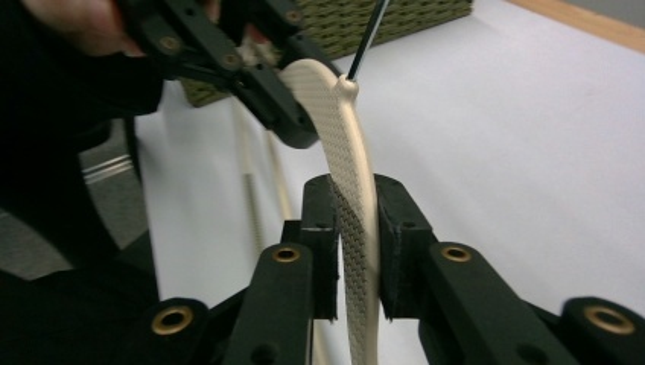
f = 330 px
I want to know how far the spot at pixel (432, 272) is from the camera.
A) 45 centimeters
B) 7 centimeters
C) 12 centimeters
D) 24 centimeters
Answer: B) 7 centimeters
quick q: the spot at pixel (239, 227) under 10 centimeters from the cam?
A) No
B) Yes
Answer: A) No
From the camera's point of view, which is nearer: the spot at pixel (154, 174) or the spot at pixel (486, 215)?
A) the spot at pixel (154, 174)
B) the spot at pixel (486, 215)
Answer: B) the spot at pixel (486, 215)
